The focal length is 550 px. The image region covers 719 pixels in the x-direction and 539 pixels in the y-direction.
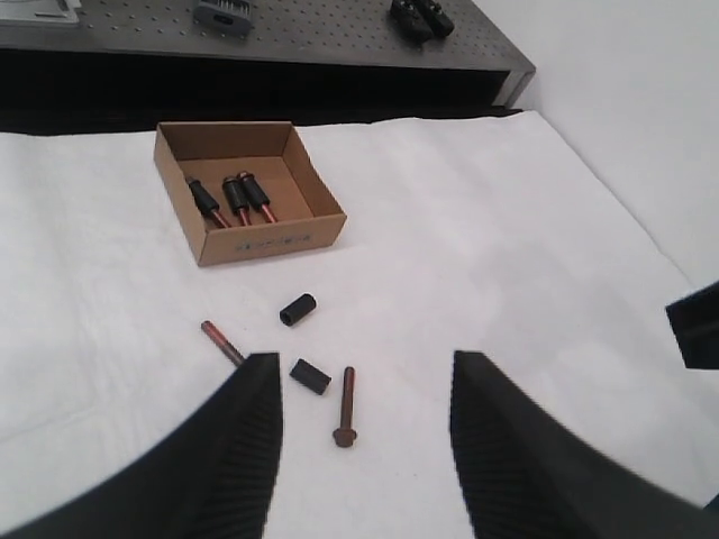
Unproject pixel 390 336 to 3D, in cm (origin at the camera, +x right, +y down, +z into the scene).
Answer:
(3.1, 9.3, 56.6)

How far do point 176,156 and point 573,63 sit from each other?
67.4cm

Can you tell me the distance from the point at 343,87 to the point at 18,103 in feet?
1.31

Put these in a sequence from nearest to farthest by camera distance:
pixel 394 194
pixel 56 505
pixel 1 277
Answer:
pixel 56 505 → pixel 1 277 → pixel 394 194

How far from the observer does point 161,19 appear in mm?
663

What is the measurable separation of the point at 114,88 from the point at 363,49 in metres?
0.35

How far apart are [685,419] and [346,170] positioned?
0.50 m

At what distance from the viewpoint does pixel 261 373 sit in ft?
0.34

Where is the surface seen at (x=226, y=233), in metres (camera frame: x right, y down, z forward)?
(-0.121, -0.011, 0.504)

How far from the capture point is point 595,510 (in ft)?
0.21

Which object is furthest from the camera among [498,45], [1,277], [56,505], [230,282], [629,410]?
[498,45]

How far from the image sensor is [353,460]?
0.47 metres

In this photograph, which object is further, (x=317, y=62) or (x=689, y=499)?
(x=317, y=62)

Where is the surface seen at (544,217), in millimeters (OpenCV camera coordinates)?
(269, -41, 813)

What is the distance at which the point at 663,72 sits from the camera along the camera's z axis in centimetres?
81.3

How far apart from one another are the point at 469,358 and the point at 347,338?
17.38 inches

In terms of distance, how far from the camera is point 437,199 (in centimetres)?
74.4

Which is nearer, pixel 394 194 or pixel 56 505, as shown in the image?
pixel 56 505

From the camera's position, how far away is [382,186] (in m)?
0.72

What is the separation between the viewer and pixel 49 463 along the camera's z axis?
38.5 cm

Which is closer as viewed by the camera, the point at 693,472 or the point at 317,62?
the point at 693,472

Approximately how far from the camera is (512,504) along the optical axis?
0.263ft

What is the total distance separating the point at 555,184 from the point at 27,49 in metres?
0.72
